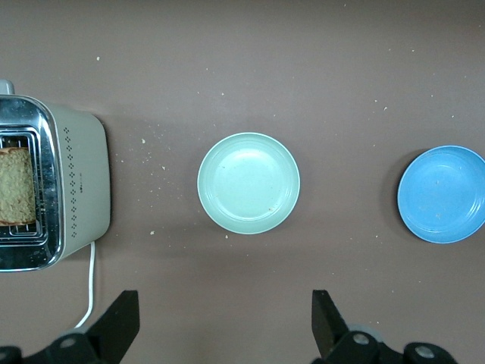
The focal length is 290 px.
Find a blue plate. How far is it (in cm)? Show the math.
Pixel: (442, 186)
Opposite edges: (441, 146), (441, 243)
Size in pixels = 243 - 146 = 97 px
Physical size ~ 19.3 cm
Depth = focal length * physical size / size in pixels = 290 * 19.3 / 97 = 57.7 cm
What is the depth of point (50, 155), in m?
0.402
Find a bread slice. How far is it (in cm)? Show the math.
Pixel: (17, 196)
Opposite edges: (17, 147), (17, 224)
Size in pixels = 224 - 147 = 77 px
Physical size ~ 10.6 cm
Depth = focal length * physical size / size in pixels = 290 * 10.6 / 77 = 39.9 cm
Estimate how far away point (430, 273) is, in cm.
61.5
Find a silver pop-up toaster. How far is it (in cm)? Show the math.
Pixel: (64, 139)
Opposite edges: (55, 105), (55, 262)
Size in pixels = 262 - 105 = 157 px
Physical size ~ 23.0 cm
Depth = focal length * physical size / size in pixels = 290 * 23.0 / 157 = 42.5 cm
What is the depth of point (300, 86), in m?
0.572
